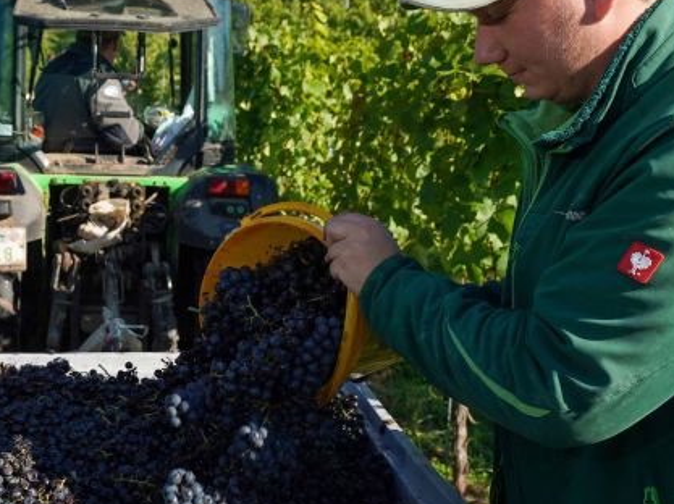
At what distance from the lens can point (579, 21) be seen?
1.54m

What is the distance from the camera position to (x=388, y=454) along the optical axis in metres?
2.19

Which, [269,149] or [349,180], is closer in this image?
[349,180]

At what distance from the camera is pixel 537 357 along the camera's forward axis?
1.38 m

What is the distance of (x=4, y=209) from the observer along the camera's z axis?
4.22m

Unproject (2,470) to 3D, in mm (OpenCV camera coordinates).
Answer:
(-666, 436, 1910)

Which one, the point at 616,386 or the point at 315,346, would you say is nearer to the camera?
the point at 616,386

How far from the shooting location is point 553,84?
1.62 metres

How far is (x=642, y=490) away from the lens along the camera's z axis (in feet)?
4.97

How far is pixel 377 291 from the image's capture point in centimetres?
163

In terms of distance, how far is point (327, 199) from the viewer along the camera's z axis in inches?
302

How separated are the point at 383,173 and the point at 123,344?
2.38 meters

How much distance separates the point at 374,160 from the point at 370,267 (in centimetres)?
444

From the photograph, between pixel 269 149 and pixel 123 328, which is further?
pixel 269 149

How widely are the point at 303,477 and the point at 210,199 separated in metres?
2.73

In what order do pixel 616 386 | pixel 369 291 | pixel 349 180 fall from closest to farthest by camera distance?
pixel 616 386
pixel 369 291
pixel 349 180

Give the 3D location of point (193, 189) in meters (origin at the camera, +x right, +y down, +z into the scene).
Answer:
(-0.66, -0.28, 4.50)

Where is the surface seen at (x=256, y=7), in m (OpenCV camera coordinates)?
(-2.50, -7.51, 30.60)

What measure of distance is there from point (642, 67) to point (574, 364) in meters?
0.48

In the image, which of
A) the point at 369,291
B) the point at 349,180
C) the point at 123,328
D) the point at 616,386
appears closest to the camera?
the point at 616,386

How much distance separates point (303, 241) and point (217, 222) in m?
2.36

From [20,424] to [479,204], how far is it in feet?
8.26

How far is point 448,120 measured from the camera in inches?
170
